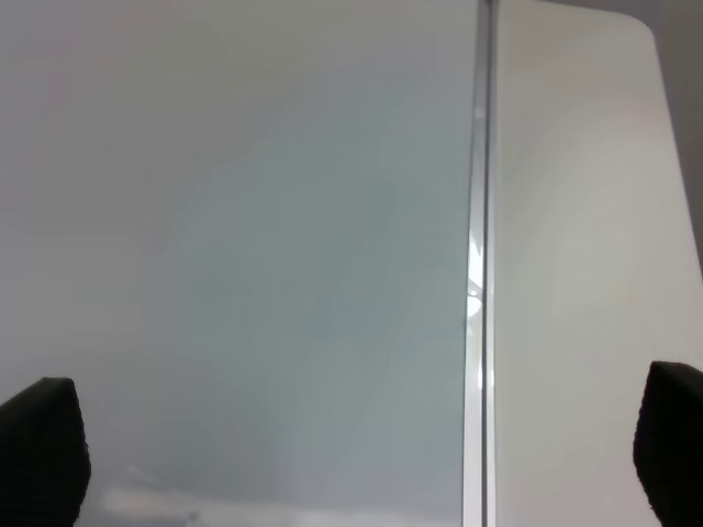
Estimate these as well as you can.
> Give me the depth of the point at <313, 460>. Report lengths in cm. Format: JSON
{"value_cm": 41.2}
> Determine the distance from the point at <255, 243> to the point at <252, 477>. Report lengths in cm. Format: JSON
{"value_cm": 16.5}
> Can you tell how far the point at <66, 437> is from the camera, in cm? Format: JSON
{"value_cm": 10.9}
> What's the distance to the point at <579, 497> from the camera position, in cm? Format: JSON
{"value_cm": 42.5}
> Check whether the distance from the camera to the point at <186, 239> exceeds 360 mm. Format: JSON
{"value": true}
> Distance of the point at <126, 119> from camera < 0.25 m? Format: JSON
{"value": false}
